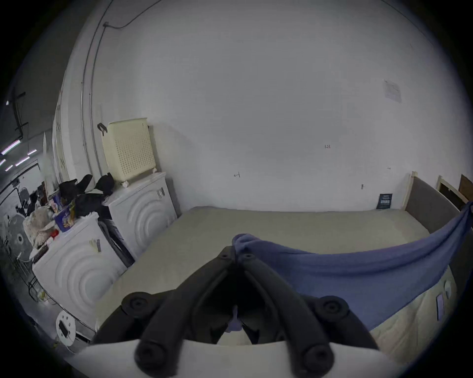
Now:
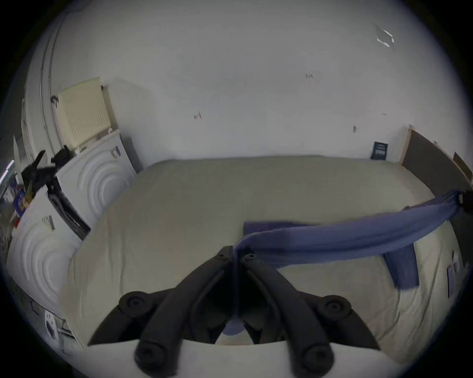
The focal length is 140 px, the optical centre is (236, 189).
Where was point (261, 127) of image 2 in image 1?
[289, 189]
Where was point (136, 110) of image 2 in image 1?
[181, 159]
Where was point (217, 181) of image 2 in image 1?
[255, 236]
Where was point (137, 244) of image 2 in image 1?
hidden
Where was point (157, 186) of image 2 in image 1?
[204, 233]
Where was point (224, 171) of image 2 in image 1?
[259, 227]
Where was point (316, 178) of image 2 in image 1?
[330, 236]
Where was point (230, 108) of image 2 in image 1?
[266, 172]
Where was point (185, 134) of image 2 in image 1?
[225, 188]
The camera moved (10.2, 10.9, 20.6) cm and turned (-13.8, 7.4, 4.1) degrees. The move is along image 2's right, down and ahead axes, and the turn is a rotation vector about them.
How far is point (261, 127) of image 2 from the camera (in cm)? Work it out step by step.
Match in image 1: (289, 189)
Lens distortion: too large to triangulate
Depth by eye ≈ 76.1 cm
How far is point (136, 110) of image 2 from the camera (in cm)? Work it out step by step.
Match in image 1: (181, 159)
Lens distortion: too large to triangulate
Depth by eye ≈ 74.0 cm
